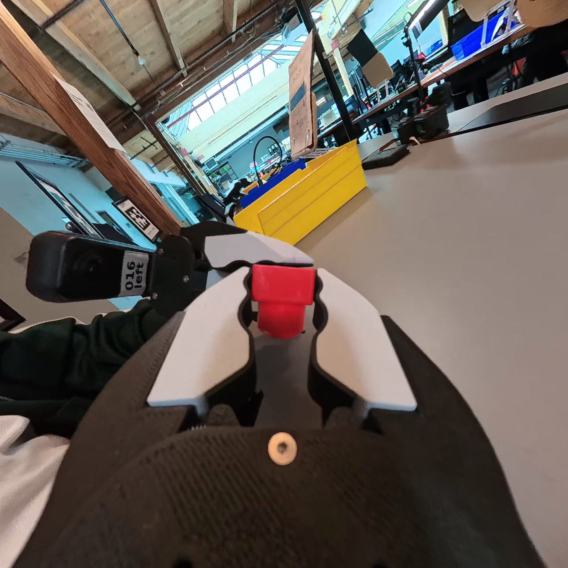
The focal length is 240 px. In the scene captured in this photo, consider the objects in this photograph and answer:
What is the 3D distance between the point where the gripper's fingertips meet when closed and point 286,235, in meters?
0.36

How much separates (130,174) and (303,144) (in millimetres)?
1218

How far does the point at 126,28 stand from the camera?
343.1cm

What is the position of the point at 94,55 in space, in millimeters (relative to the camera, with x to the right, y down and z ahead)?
(-2780, -3354, 3502)

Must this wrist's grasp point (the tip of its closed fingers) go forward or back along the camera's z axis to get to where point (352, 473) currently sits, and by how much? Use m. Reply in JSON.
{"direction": "back", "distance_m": 0.098}

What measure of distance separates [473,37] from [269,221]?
218.7cm

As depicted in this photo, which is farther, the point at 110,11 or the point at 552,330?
the point at 110,11

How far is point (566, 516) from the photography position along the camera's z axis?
0.09 meters

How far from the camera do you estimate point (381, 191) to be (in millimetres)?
480

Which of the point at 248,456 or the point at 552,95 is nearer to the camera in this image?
the point at 248,456

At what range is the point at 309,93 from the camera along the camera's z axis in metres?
1.06

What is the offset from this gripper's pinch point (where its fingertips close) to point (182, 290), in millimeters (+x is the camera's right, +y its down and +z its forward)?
(-86, 12, 56)

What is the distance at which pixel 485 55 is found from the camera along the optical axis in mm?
1378

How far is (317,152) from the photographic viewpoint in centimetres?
132.0

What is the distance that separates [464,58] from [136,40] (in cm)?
468.7

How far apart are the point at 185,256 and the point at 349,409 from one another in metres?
0.18

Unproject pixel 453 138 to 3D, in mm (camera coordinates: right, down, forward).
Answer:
(353, -304, 495)

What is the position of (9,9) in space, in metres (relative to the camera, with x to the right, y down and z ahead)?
(-2.638, -2.644, 2.293)

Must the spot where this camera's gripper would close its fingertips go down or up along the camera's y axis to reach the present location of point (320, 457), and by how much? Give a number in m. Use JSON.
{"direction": "down", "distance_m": 0.043}

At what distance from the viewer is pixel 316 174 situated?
48.6 centimetres

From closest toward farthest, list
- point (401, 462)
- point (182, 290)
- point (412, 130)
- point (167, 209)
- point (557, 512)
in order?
1. point (401, 462)
2. point (557, 512)
3. point (182, 290)
4. point (412, 130)
5. point (167, 209)

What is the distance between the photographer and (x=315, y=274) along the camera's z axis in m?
0.12

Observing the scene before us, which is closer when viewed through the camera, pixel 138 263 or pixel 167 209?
pixel 138 263

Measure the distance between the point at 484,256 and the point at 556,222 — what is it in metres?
0.06

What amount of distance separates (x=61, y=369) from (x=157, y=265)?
0.28 m

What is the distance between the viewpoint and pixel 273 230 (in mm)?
479

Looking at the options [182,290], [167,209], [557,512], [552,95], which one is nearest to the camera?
[557,512]
